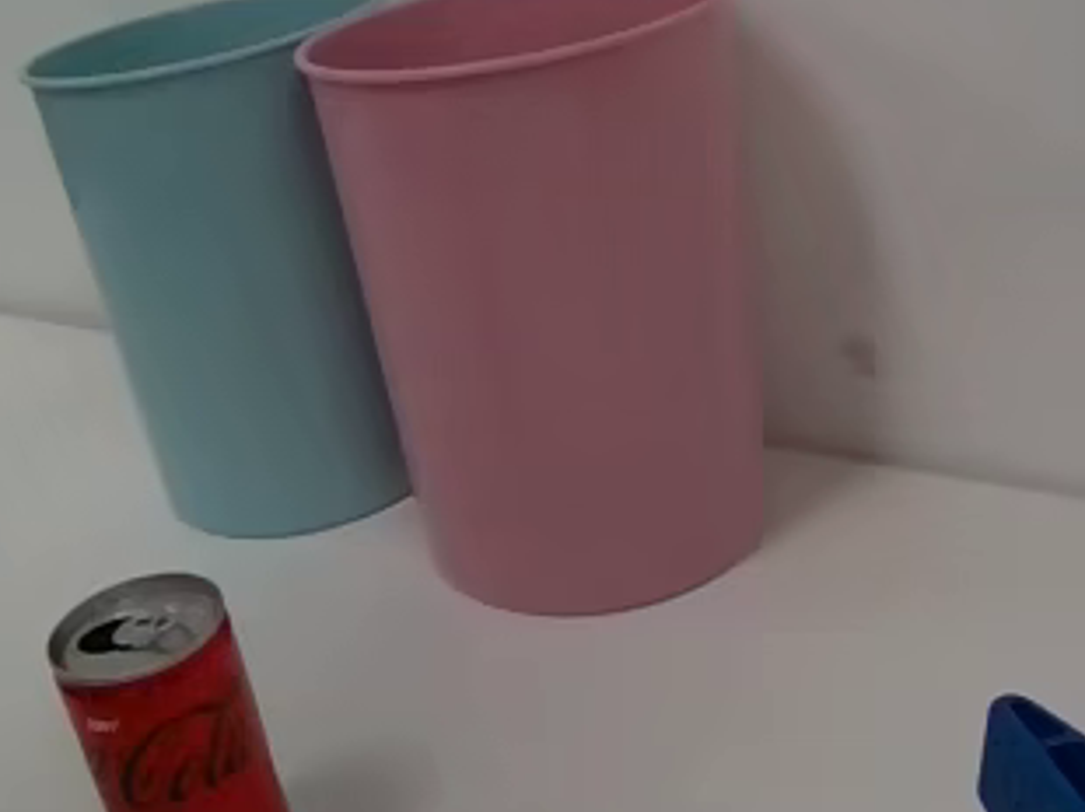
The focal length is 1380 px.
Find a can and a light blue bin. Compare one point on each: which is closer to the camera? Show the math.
Can: pixel (180, 754), depth ≈ 39.2 cm
Light blue bin: pixel (229, 260), depth ≈ 58.5 cm
Comparison: 39.2 < 58.5
Closer: can
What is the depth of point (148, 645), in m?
0.394
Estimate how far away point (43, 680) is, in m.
0.569
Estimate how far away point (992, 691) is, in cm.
46.2
